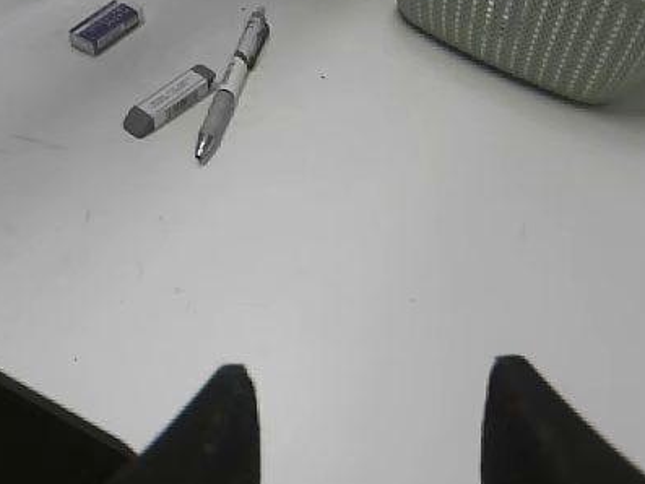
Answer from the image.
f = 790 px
[request] Is the point at (471, 337) farther from the camera than the point at (564, 414), or is it the other way around?
[reply] The point at (471, 337).
[request] Give me the range from the camera to the point at (354, 205).
[reply] About 44.5 cm.
[request] please estimate depth for the point at (148, 289)
[reply] About 40.4 cm.
[request] The point at (194, 367) and the point at (450, 231): which of them is farther from the lens?
[reply] The point at (450, 231).
[request] Estimate how far from the lens the point at (96, 330) is.
[reply] About 38.8 cm.
[request] how far between the point at (354, 205) and the point at (96, 330)
[reply] About 15.1 cm.
